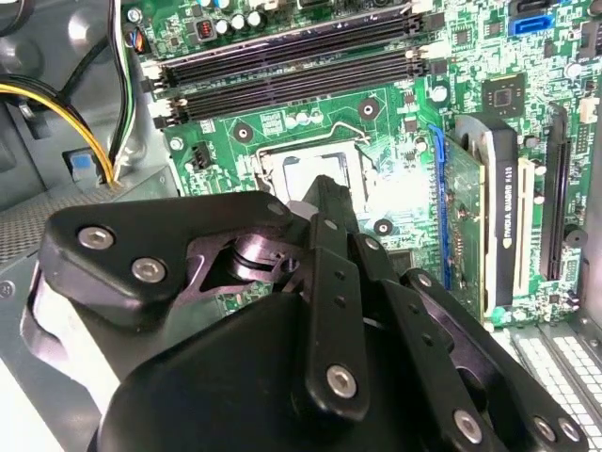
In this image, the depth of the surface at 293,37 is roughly 19 cm.
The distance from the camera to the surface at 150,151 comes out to 25 cm.
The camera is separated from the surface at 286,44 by 20 cm.
